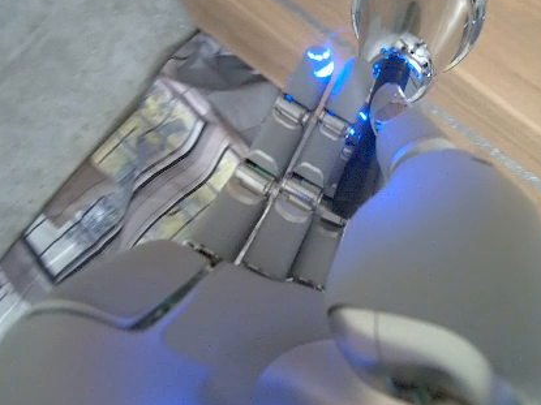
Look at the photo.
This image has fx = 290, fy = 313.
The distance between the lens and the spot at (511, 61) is 261 millimetres.
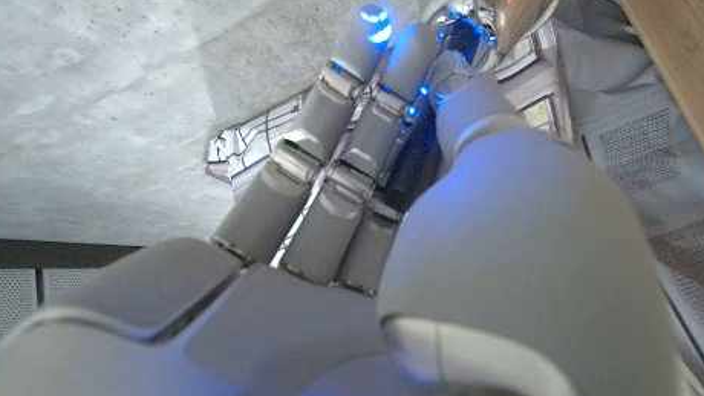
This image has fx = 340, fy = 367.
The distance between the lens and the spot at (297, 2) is 582 millimetres.
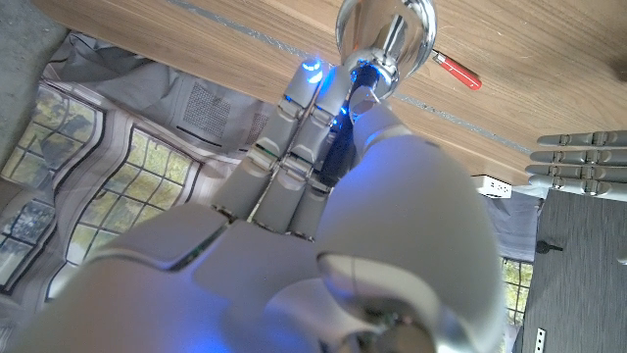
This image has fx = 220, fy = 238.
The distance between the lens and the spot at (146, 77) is 575 millimetres.
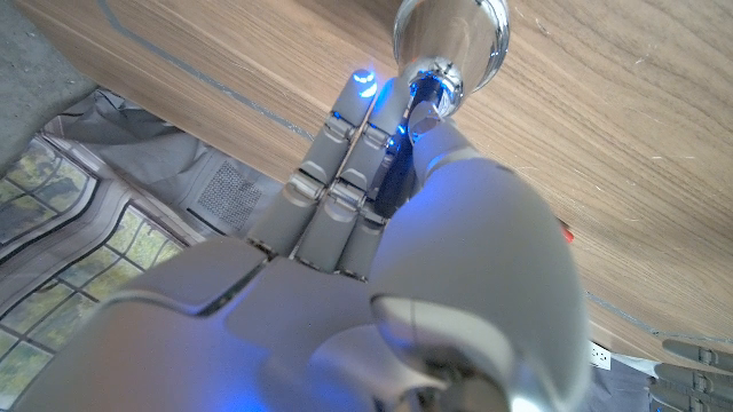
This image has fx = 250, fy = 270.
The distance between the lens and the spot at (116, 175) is 489 millimetres.
